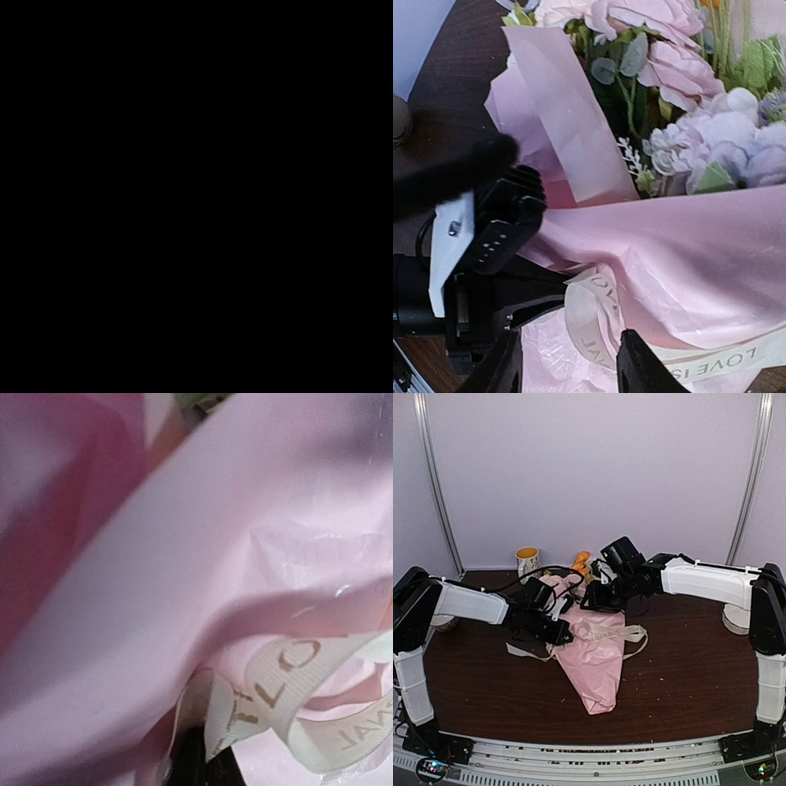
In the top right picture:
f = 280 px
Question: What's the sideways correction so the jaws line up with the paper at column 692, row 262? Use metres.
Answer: About 0.060 metres to the right, I think.

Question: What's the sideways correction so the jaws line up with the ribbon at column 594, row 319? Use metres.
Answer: About 0.017 metres to the right, I think.

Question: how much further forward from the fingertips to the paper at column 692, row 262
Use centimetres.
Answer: The paper at column 692, row 262 is 3.6 centimetres ahead.

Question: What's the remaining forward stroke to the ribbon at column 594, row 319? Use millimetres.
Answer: Approx. 61 millimetres.

